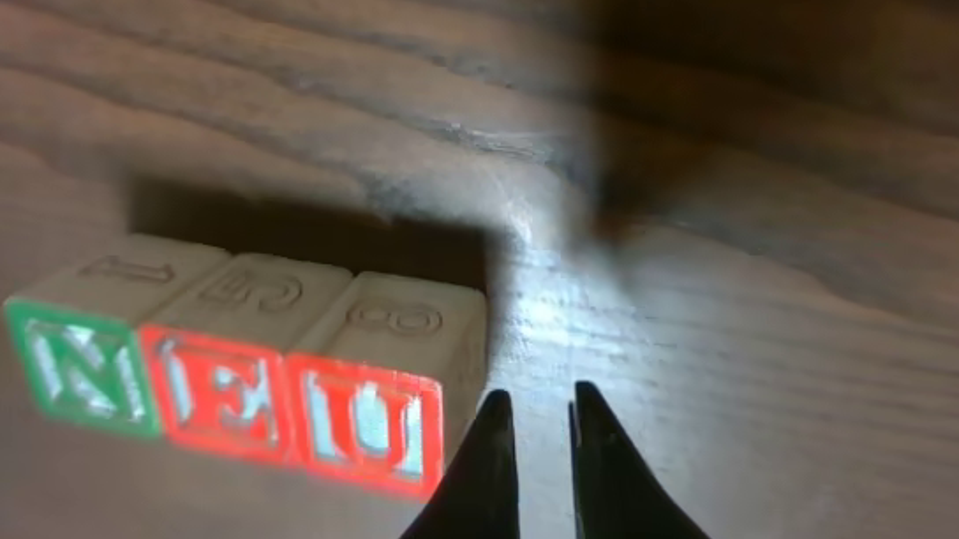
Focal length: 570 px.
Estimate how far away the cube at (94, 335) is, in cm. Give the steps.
Real size ≈ 4.1 cm
Edges: (62, 418), (135, 234)
Size in pixels = √((135 − 62)² + (418 − 234)²) = 198 px
Depth = focal length × real size / size in pixels = 570 × 4.1 / 198 = 11.8 cm
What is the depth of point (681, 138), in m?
0.102
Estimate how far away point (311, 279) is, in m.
0.124
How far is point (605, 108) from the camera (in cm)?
10.3
